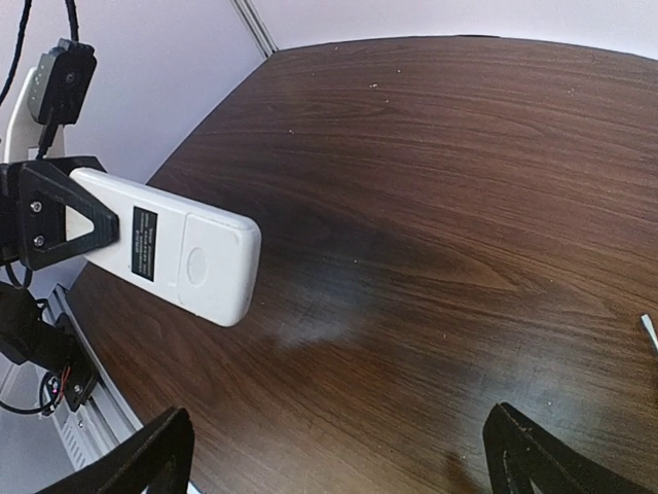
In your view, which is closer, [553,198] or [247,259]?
[247,259]

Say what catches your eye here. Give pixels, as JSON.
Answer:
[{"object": "small dark display window", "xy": [144, 242]}]

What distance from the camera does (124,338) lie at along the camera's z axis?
0.371 meters

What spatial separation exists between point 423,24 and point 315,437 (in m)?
0.658

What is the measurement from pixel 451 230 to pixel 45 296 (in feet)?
2.359

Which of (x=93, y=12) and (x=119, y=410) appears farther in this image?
(x=93, y=12)

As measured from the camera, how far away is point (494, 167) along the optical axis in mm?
313

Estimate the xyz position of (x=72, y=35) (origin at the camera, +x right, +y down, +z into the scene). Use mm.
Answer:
(-182, -145, 164)

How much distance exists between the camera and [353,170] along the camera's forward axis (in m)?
0.383

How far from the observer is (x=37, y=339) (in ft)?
1.074

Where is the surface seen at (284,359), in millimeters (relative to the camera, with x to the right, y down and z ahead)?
(-42, 96, 281)

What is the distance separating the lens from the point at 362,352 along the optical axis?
26.1 cm

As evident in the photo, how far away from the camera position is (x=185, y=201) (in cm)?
15.5

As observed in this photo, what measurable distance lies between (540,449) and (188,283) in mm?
153

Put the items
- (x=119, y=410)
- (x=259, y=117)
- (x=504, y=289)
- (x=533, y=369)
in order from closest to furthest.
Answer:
1. (x=533, y=369)
2. (x=504, y=289)
3. (x=119, y=410)
4. (x=259, y=117)

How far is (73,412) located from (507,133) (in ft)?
2.054

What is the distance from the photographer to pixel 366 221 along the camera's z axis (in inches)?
13.15

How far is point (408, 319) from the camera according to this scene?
26.2 centimetres
